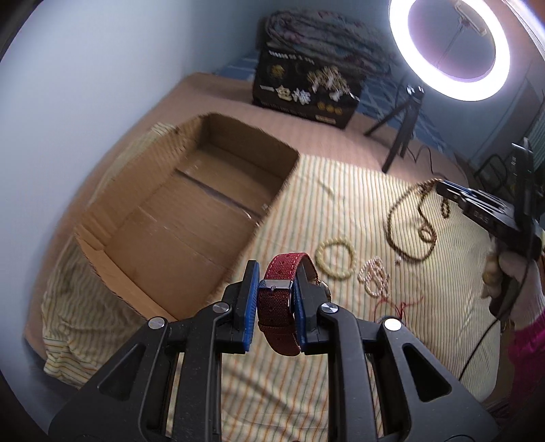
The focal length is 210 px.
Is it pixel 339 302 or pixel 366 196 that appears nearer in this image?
pixel 339 302

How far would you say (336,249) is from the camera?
27.0cm

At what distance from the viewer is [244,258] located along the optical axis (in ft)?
0.790

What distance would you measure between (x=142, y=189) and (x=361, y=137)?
47.1 centimetres

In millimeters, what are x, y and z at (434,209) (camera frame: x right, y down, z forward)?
(355, -13, 363)

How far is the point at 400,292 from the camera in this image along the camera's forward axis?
249mm

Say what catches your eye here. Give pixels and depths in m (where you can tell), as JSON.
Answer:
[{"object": "brown wooden bead necklace", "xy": [405, 228]}, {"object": "red fabric watch strap", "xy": [281, 306], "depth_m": 0.090}, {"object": "cream bead bracelet", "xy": [337, 260]}, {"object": "striped cloth", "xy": [307, 391], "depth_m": 0.169}, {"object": "small pearl bracelet", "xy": [374, 275]}, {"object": "open cardboard box", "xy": [191, 218], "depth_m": 0.251}]

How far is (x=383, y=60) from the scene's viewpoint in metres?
0.753

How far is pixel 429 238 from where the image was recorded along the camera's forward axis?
0.312 m

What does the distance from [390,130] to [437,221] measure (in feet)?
1.039

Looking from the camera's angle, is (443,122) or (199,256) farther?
(443,122)

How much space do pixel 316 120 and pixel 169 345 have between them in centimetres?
48.6

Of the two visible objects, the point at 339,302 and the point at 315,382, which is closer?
the point at 315,382

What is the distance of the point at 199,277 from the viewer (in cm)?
21.5

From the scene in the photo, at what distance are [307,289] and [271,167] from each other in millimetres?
238

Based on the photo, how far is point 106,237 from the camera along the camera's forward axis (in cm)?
20.1

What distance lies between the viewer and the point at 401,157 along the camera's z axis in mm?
448

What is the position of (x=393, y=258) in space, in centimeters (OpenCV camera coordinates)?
(18.1, 6.6, 27.7)
